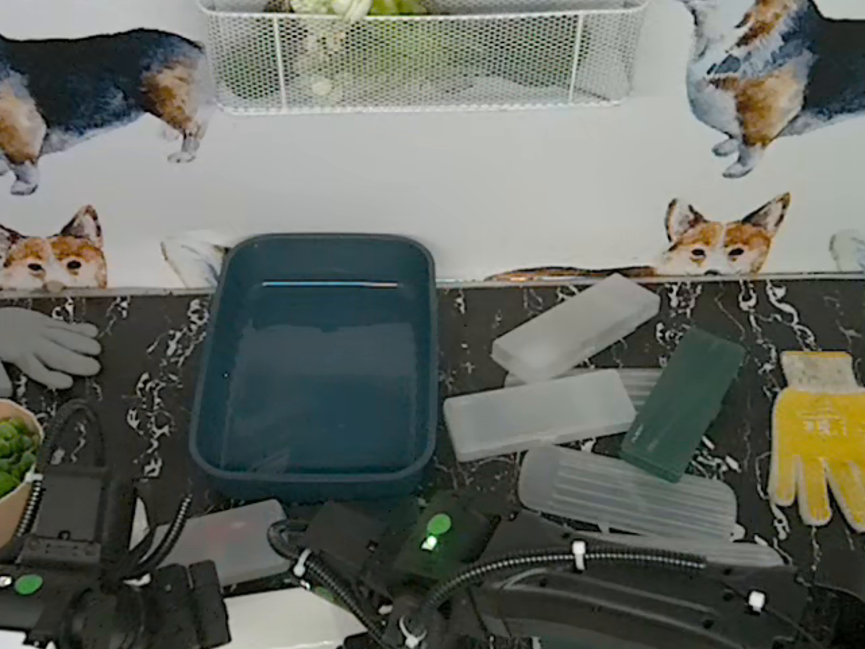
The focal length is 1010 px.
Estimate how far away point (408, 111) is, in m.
0.933
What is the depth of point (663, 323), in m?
1.208
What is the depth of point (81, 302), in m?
1.238
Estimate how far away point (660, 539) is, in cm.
102.2
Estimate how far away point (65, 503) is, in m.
0.658
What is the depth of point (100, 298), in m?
1.241
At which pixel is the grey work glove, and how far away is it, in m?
(0, 342), 1.185 m
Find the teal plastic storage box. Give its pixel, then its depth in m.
(316, 364), 1.159 m
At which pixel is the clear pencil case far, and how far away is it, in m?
(545, 340), 1.139 m
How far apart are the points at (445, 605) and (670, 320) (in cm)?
71.7
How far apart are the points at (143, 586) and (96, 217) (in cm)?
60.3
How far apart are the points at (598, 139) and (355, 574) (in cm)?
67.6
